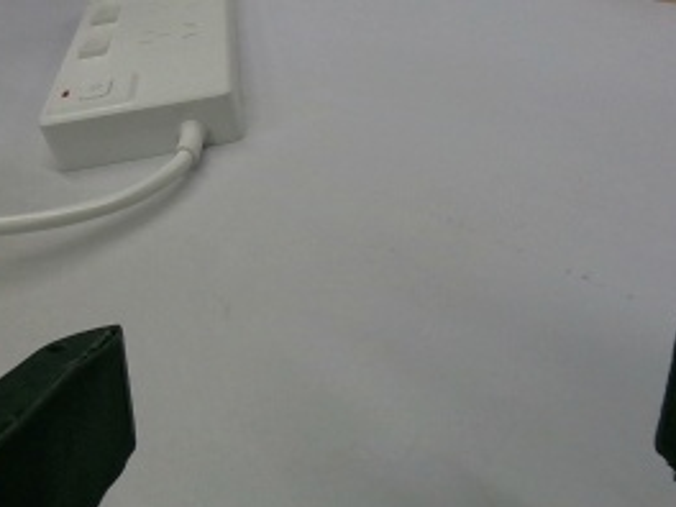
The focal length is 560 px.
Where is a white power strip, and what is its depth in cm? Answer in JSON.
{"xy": [149, 70], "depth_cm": 26.2}
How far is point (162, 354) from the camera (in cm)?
17.6
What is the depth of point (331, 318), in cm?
17.9
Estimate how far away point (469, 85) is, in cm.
27.2
